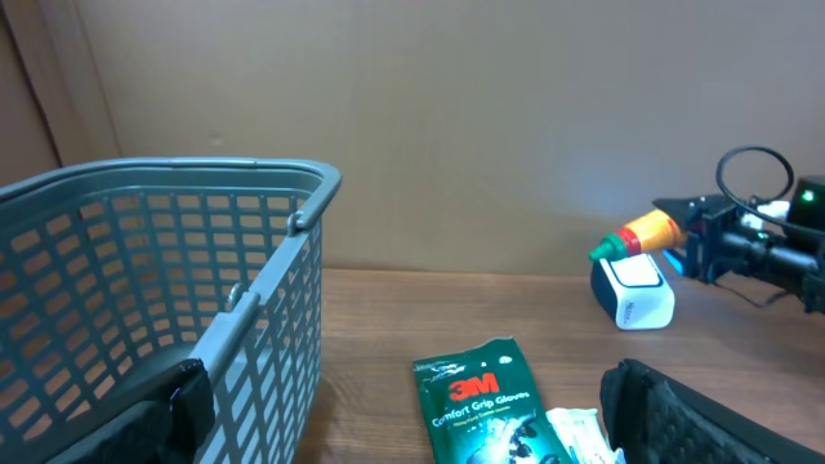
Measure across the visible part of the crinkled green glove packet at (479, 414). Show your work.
Real size: about 12.6 cm
Opposite edges: (428, 428), (539, 399)
Size in the image = sqrt((539 - 428)^2 + (428 - 399)^2) = 115 px
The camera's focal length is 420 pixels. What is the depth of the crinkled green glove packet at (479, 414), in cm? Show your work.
Depth = focal length * real size / size in the image = 420 * 12.6 / 115 = 46.0 cm
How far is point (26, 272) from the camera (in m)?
0.383
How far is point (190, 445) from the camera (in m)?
0.086
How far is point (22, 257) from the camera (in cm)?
37.7
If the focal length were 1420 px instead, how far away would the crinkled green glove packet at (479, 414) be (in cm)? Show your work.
Depth = focal length * real size / size in the image = 1420 * 12.6 / 115 = 155.6 cm
